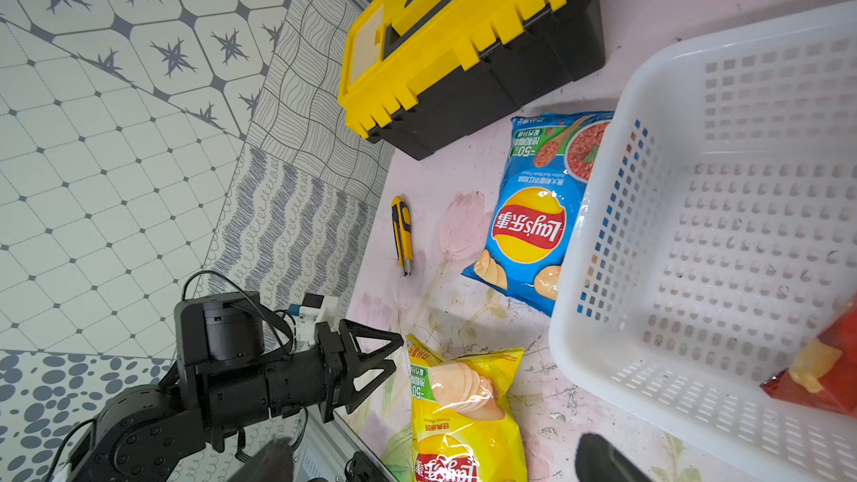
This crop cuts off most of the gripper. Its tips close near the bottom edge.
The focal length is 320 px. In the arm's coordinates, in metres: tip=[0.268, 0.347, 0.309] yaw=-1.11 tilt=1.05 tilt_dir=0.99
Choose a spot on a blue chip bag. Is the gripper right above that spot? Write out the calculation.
Blue chip bag: pixel (554, 141)
Where the gripper would land: (642, 425)
Error right in the image ≈ -0.011 m
Error up in the image ≈ 0.262 m
Image right, in the arm's axes = (cos(yaw), sin(yaw)) = (cos(-1.11), sin(-1.11)) = (0.445, -0.896)
Image up, in the arm's axes = (-sin(yaw), cos(yaw)) = (0.896, 0.445)
Move = error right · image right + error up · image up = -0.011 · (0.445, -0.896) + 0.262 · (0.896, 0.445) = (0.230, 0.126) m
Target = tip + move = (0.268, 0.347) + (0.230, 0.126) = (0.498, 0.473) m
Length of the move = √(0.230² + 0.126²) = 0.262 m
Lined up (within 0.02 m)? 0.262 ≥ 0.02, so no
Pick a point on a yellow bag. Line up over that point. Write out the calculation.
Yellow bag: pixel (468, 449)
Where the gripper would land: (642, 425)
Error right in the image ≈ -0.157 m
Error up in the image ≈ -0.025 m
Image right, in the arm's axes = (cos(yaw), sin(yaw)) = (cos(-1.11), sin(-1.11)) = (0.445, -0.896)
Image up, in the arm's axes = (-sin(yaw), cos(yaw)) = (0.896, 0.445)
Move = error right · image right + error up · image up = -0.157 · (0.445, -0.896) + (-0.025) · (0.896, 0.445) = (-0.092, 0.130) m
Target = tip + move = (0.268, 0.347) + (-0.092, 0.130) = (0.176, 0.477) m
Length of the move = √((-0.092)² + 0.130²) = 0.159 m
Already lined up (within 0.02 m)? 0.159 ≥ 0.02, so no
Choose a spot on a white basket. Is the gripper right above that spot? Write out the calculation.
White basket: pixel (736, 224)
Where the gripper would land: (642, 425)
Error right in the image ≈ 0.108 m
Error up in the image ≈ 0.156 m
Image right, in the arm's axes = (cos(yaw), sin(yaw)) = (cos(-1.11), sin(-1.11)) = (0.445, -0.896)
Image up, in the arm's axes = (-sin(yaw), cos(yaw)) = (0.896, 0.445)
Move = error right · image right + error up · image up = 0.108 · (0.445, -0.896) + 0.156 · (0.896, 0.445) = (0.188, -0.027) m
Target = tip + move = (0.268, 0.347) + (0.188, -0.027) = (0.456, 0.320) m
Length of the move = √(0.188² + (-0.027)²) = 0.190 m
Lined up (within 0.02 m)? 0.190 ≥ 0.02, so no
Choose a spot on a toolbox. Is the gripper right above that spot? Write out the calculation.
Toolbox: pixel (452, 57)
Where the gripper would land: (642, 425)
Error right in the image ≈ -0.085 m
Error up in the image ≈ 0.370 m
Image right, in the arm's axes = (cos(yaw), sin(yaw)) = (cos(-1.11), sin(-1.11)) = (0.445, -0.896)
Image up, in the arm's axes = (-sin(yaw), cos(yaw)) = (0.896, 0.445)
Move = error right · image right + error up · image up = -0.085 · (0.445, -0.896) + 0.370 · (0.896, 0.445) = (0.294, 0.241) m
Target = tip + move = (0.268, 0.347) + (0.294, 0.241) = (0.562, 0.588) m
Length of the move = √(0.294² + 0.241²) = 0.380 m
Lined up (within 0.02 m)? 0.380 ≥ 0.02, so no
